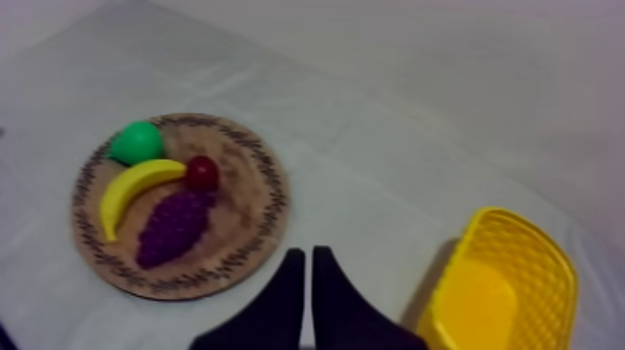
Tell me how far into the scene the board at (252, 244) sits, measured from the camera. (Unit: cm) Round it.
About 42 centimetres
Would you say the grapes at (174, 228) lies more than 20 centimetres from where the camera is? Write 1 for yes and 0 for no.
1
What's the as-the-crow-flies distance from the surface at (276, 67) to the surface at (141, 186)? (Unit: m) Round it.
About 0.35 metres
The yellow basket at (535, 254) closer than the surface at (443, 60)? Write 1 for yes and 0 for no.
1
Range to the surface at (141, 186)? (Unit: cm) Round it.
About 44 centimetres
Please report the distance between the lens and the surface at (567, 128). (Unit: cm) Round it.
About 50 centimetres
